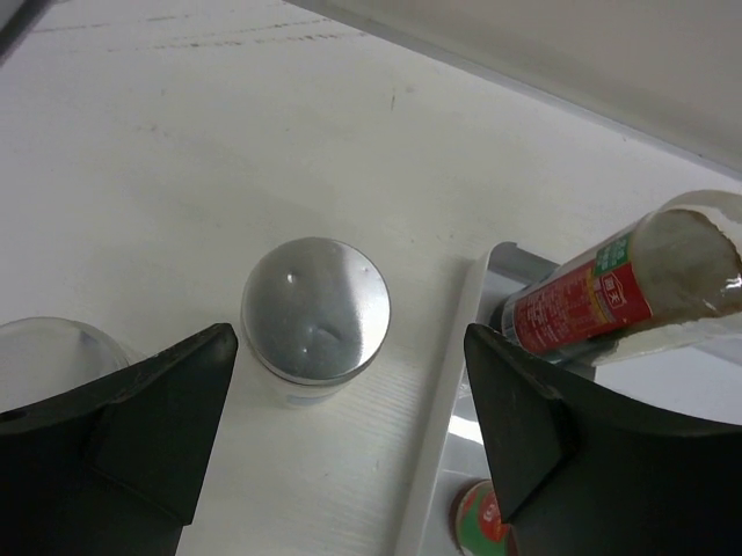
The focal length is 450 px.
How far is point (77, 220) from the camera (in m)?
0.317
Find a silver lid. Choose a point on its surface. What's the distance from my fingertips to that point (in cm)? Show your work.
Where the fingertips would meet: at (348, 334), depth ≈ 14.9 cm
Silver lid: at (315, 300), depth ≈ 17.3 cm
Ahead = object depth - fingertip depth = 17.3 - 14.9 = 2.4 cm
Right of the fingertips ≈ -1.3 cm
Down from the fingertips ≈ -1.0 cm
Distance = sqrt(ahead^2 + right^2 + down^2) = sqrt(2.4^2 + (-1.3)^2 + (-1.0)^2) = 2.9 cm
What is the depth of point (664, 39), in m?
0.378
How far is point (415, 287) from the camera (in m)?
0.344
